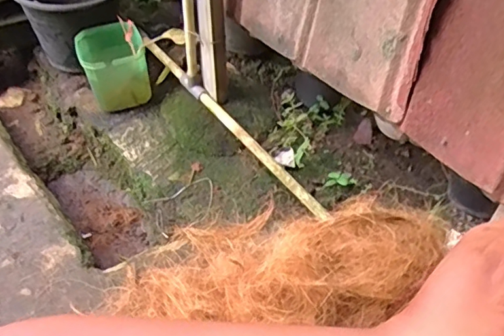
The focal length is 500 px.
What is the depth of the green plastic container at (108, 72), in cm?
123.8
